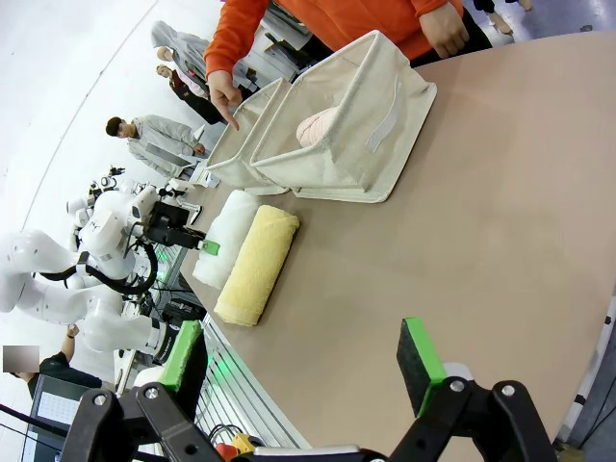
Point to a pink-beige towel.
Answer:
[322, 127]

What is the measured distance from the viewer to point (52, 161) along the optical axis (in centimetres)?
401.6

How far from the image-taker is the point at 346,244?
0.497 m

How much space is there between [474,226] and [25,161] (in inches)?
219.96

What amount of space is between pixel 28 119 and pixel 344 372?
220.14 inches

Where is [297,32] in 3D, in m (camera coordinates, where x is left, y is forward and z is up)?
(0.079, 2.229, 1.485)

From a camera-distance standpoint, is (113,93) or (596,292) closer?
(596,292)

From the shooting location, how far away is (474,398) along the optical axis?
9.3cm

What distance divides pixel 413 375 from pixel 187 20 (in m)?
6.131

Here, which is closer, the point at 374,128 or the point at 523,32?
the point at 374,128

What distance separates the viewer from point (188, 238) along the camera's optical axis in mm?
693

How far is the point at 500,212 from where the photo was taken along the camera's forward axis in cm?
32.0

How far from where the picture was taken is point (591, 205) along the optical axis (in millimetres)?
239

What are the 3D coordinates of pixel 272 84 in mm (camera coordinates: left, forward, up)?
(82, 747, 352)

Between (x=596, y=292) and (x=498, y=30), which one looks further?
(x=498, y=30)

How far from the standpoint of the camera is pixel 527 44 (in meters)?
0.361

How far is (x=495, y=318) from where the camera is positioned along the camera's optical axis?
0.278 metres

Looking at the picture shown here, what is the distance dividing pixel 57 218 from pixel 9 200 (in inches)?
33.96
